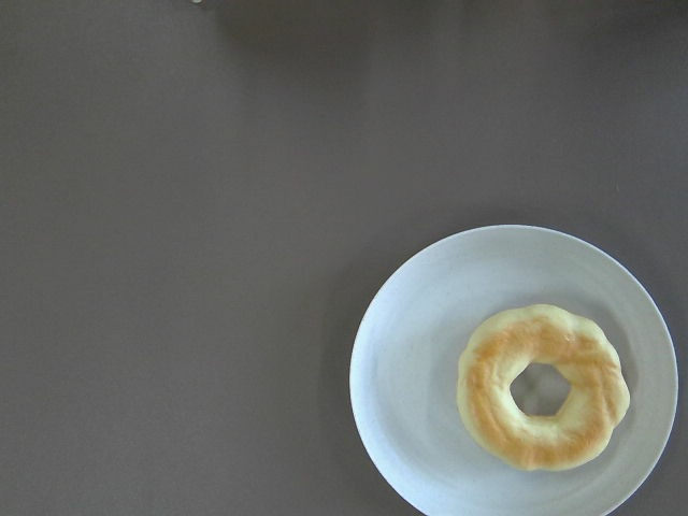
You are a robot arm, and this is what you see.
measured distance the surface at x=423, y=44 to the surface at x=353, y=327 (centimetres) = 19.2
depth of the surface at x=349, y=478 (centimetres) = 33.5
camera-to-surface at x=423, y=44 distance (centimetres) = 32.8
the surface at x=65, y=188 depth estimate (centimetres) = 35.7
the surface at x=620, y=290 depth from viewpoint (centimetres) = 29.8
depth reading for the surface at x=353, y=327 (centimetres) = 33.5
